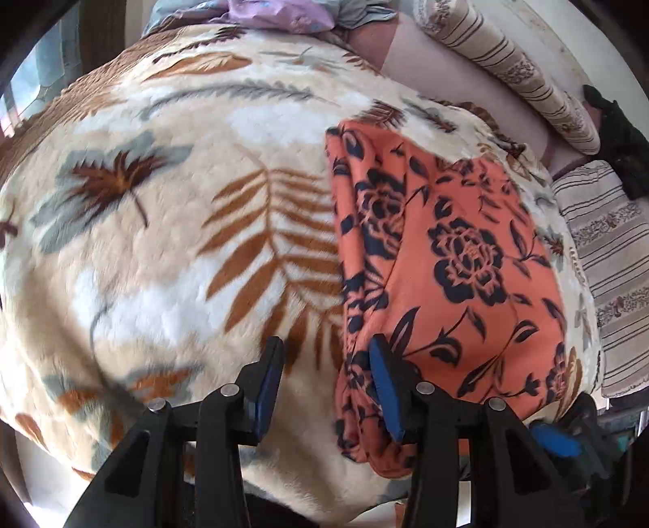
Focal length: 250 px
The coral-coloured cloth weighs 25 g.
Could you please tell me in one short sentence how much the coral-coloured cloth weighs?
The coral-coloured cloth weighs 25 g.

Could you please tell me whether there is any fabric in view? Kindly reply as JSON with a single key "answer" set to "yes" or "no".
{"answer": "yes"}

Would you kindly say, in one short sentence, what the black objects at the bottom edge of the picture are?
They are the black jaws of grippers.

The surface at x=349, y=254 — depth? Report lengths in mm.
146mm

How far does the leaf-patterned blanket at x=170, y=252 lie from the point of view of this shot? Report lengths in mm.
124mm

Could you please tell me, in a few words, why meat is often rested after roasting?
To help it keep its juices

When you look at this photo, can you tell me which of the two, the surface at x=321, y=98 or the surface at x=369, y=90, is positioned farther away from the camera that took it?
the surface at x=369, y=90

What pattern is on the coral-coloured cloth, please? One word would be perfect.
Floral

So how far away from us is the point at x=467, y=260 in this picture? Report lengths in mm.
146mm

